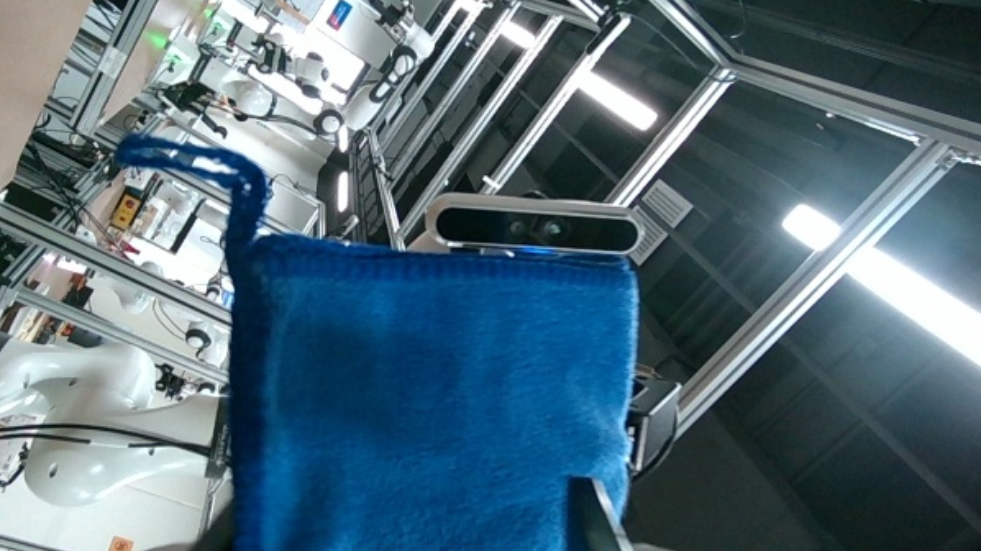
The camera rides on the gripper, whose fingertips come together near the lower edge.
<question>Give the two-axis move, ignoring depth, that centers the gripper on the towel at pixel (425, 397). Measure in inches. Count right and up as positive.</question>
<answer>+0.1, +1.6</answer>
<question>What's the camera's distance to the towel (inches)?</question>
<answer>5.3</answer>
